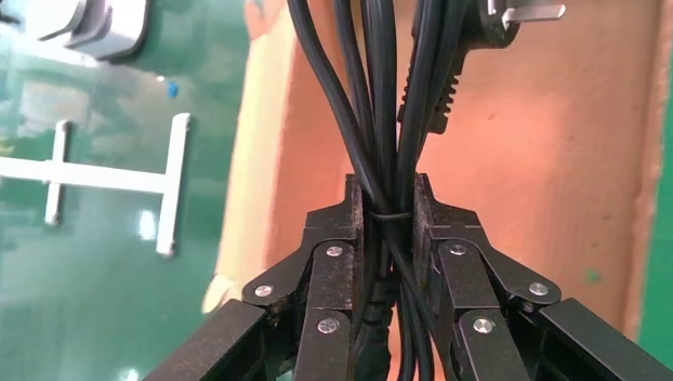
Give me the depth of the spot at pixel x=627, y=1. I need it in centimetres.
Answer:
23.0 centimetres
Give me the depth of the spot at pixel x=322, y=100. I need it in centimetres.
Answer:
30.9 centimetres
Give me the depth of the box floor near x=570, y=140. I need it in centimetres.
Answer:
24.3 centimetres
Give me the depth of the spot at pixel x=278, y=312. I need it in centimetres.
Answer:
10.8 centimetres
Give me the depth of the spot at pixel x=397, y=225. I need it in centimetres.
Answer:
15.6 centimetres
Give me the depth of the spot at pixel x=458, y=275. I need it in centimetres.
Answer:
11.2 centimetres
